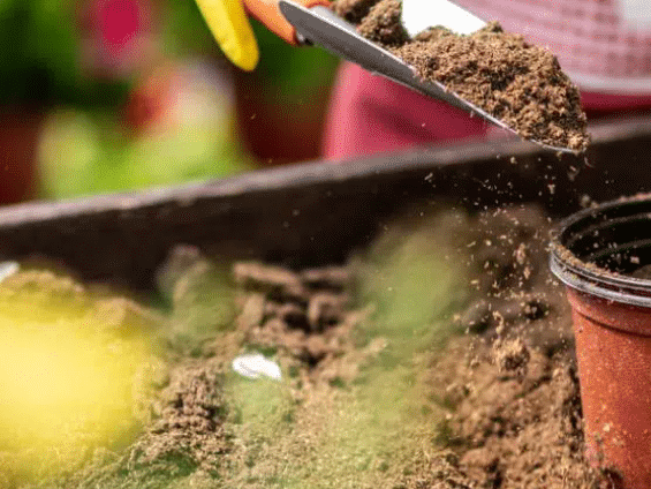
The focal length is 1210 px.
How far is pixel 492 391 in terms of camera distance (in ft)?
5.82

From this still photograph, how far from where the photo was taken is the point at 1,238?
2.08 metres

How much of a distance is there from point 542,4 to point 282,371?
0.91 meters

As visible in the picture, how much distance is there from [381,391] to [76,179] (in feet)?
7.30

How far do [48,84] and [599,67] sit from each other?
2.03 meters

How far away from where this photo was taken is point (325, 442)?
5.44 feet

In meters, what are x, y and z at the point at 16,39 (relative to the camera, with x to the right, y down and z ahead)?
(-0.89, -0.59, 3.66)

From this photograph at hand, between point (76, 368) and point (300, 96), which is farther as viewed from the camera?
point (300, 96)

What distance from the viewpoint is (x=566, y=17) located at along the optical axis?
89.0 inches

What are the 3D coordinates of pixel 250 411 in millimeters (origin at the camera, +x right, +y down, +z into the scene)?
(-105, 236, 1728)

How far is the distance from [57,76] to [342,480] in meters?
2.43

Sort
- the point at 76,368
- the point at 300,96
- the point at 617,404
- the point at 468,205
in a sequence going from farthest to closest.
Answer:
the point at 300,96, the point at 468,205, the point at 76,368, the point at 617,404

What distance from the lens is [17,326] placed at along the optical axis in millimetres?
1902

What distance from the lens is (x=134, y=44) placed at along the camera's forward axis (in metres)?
3.71

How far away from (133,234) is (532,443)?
2.66 feet

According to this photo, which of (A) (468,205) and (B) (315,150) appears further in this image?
(B) (315,150)

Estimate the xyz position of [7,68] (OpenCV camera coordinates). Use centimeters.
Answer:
(-92, -51, 366)

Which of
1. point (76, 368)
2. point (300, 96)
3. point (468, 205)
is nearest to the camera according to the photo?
point (76, 368)

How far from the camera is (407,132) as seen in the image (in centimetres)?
249

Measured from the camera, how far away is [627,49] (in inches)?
88.7

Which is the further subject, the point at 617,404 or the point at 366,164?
the point at 366,164

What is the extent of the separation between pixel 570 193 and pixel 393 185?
314mm

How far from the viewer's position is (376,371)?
72.7 inches
